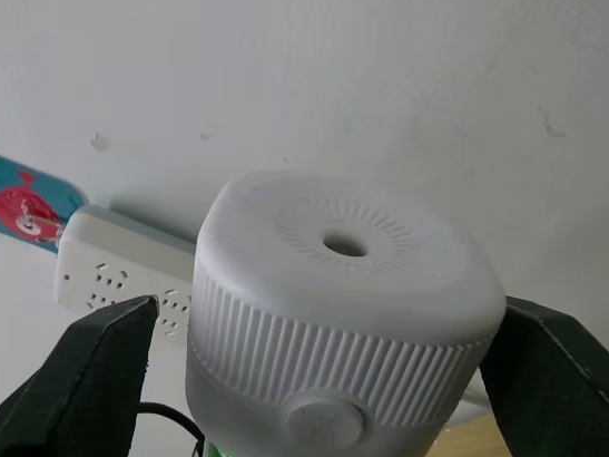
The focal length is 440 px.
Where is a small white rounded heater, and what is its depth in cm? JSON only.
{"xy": [346, 317], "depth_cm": 6.6}
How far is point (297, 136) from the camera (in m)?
0.20
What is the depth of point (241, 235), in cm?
7.8
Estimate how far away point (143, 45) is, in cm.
17.9
